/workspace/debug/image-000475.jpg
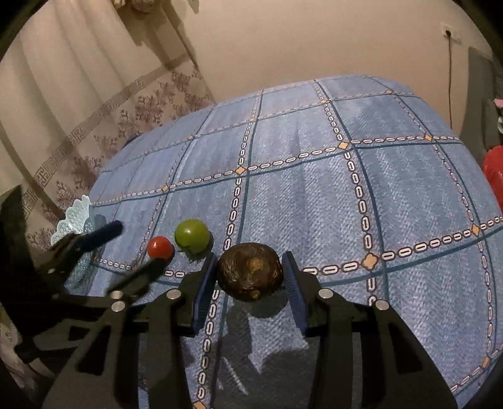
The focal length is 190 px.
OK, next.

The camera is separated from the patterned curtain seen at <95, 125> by 46.6 centimetres.
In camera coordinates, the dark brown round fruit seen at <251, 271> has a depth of 10.6 centimetres.
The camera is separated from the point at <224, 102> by 43.1 centimetres.
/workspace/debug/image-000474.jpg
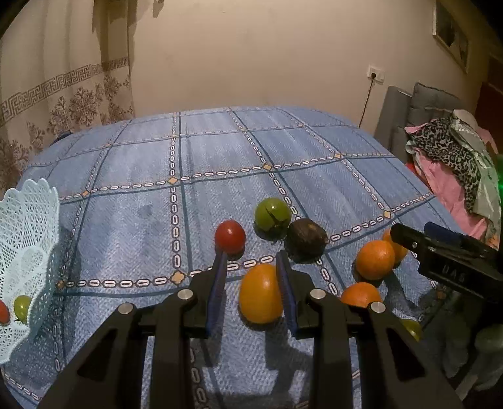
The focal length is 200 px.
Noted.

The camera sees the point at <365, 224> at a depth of 21.2 centimetres.
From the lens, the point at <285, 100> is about 107.7 centimetres away.
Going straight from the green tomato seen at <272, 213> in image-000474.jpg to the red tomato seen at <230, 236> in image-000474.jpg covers 4.3 centimetres.
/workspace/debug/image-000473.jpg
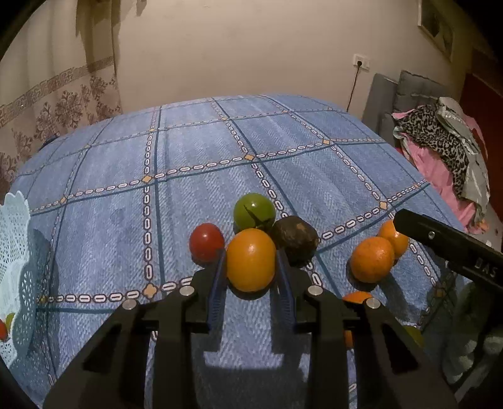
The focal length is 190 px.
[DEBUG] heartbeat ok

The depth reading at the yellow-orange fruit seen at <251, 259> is 11.7 centimetres.
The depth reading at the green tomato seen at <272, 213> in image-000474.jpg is 17.7 centimetres.
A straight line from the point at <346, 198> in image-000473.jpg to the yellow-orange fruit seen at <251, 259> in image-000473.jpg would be 14.4 centimetres long.
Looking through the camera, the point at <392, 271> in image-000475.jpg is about 10.7 centimetres away.
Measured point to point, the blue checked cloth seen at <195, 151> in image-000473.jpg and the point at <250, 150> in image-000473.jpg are 7.3 centimetres apart.
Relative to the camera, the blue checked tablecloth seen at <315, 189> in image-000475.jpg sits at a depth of 18.0 centimetres.
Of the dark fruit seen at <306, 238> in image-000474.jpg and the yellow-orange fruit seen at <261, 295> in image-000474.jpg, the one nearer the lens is the yellow-orange fruit.
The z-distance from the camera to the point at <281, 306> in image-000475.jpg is 13.1 centimetres.
